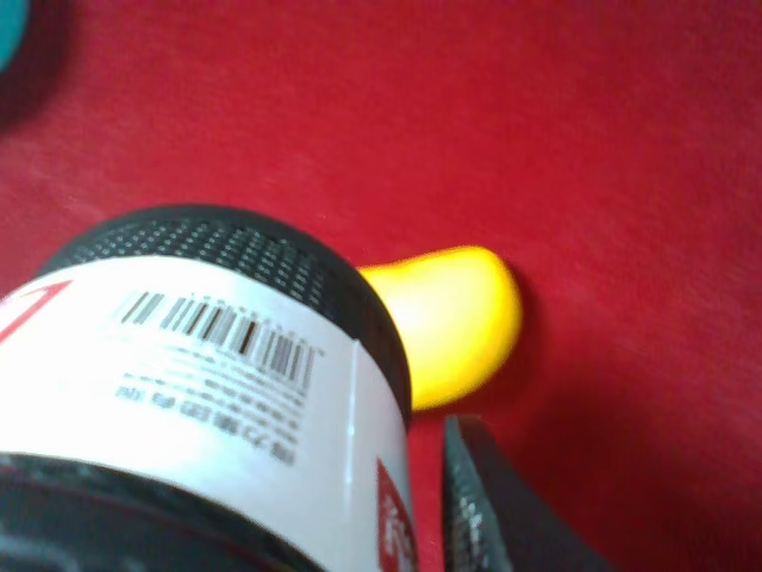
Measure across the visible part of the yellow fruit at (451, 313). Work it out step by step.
Physical span ≈ 5.6 cm
Opposite edges: (429, 254), (479, 385)
Span in pixels = sqrt((479 - 429)^2 + (385 - 254)^2) = 140 px
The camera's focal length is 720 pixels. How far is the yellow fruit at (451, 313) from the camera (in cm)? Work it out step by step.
Depth = focal length * physical span / span in pixels = 720 * 5.6 / 140 = 28.8 cm
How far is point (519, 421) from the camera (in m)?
0.325
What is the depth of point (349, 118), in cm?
32.4
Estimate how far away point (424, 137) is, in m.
0.319
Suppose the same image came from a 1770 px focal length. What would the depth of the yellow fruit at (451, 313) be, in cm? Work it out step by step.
Depth = focal length * physical span / span in pixels = 1770 * 5.6 / 140 = 70.8 cm
